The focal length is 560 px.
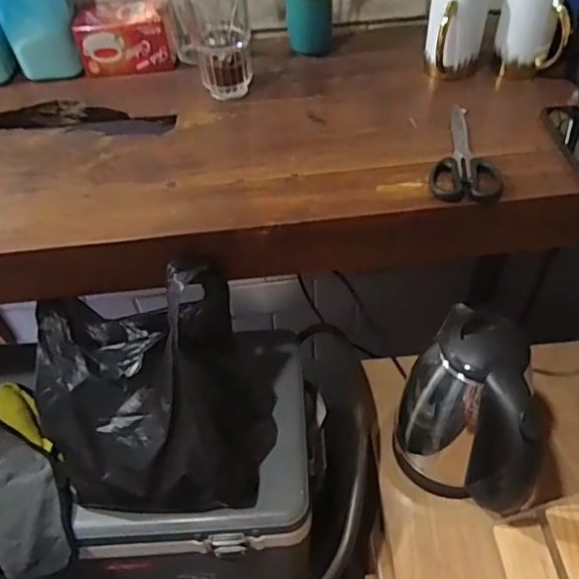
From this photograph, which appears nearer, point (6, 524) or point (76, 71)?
point (6, 524)

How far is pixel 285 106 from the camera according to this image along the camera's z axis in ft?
2.406

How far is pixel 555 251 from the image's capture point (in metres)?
1.002

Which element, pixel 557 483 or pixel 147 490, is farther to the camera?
pixel 557 483

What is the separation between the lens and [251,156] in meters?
0.654

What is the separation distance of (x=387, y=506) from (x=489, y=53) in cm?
60.2

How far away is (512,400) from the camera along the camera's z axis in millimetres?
529

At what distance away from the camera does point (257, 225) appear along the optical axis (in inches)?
22.74

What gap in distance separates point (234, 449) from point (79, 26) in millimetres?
576

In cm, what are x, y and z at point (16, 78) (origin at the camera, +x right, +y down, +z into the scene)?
(-36.5, -27.8, 79.6)

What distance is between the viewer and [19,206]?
2.042 ft

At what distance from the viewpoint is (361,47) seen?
32.80 inches

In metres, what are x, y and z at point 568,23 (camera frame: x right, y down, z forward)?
(0.331, -0.311, 0.685)

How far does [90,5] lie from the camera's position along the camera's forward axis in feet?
2.665

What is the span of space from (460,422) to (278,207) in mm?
310

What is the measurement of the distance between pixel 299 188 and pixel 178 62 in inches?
13.00

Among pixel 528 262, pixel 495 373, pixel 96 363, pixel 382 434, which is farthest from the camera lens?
pixel 528 262

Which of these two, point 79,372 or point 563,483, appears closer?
point 79,372

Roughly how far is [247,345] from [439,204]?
0.340 m

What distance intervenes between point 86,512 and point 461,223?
0.752 meters

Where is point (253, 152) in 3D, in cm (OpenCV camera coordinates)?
(-4.0, -15.4, 65.9)

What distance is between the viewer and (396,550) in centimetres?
64.1

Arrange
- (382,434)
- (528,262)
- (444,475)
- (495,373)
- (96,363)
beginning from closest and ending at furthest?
(495,373) → (96,363) → (444,475) → (382,434) → (528,262)
